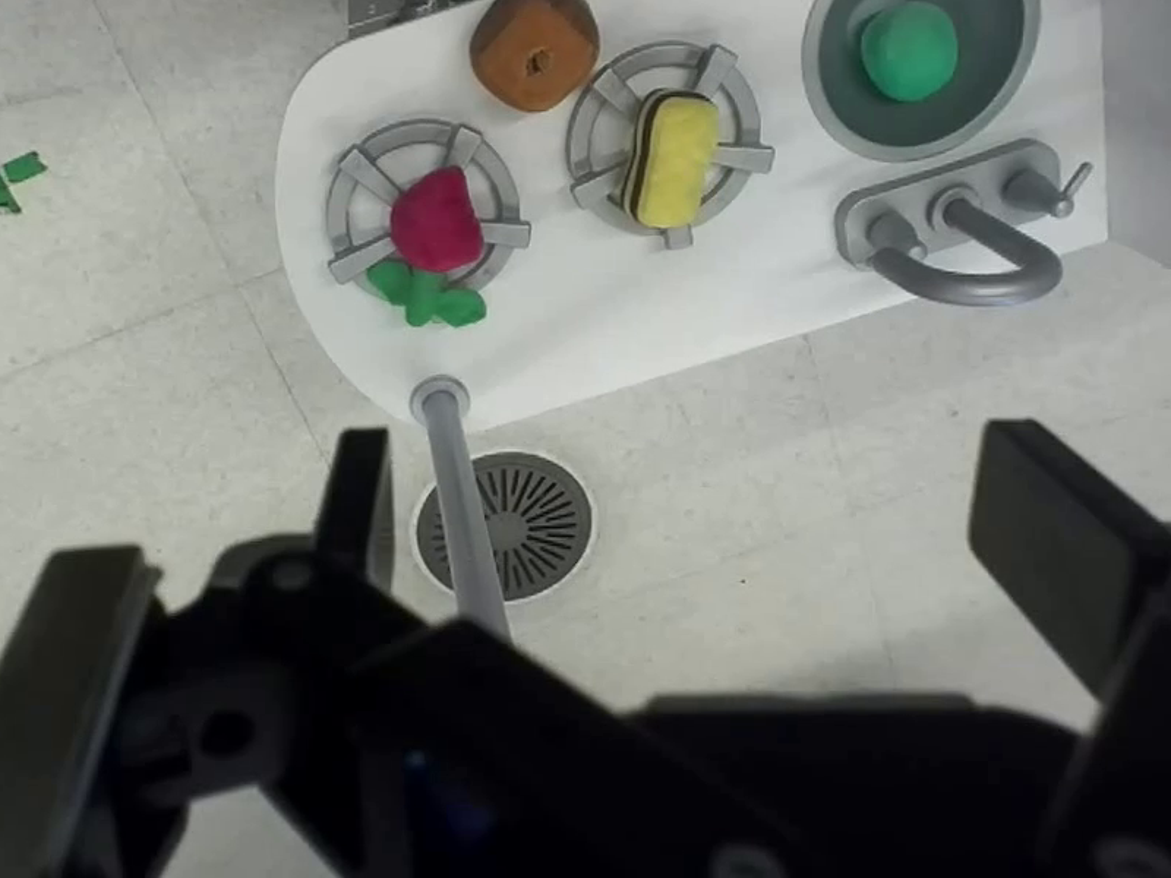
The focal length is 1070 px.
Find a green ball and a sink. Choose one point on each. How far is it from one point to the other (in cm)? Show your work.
Green ball: pixel (908, 50), depth: about 71.4 cm
Sink: pixel (990, 16), depth: about 72.1 cm
Offset in the image plane: about 6.3 cm
Depth offset = 72.1 - 71.4 = 0.7 cm
Total distance = sqrt(offset in the image plane^2 + depth offset^2) = sqrt(6.3^2 + 0.7^2) = 6.3 cm
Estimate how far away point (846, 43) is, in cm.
71.7
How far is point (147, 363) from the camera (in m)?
1.228
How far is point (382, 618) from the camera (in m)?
0.110
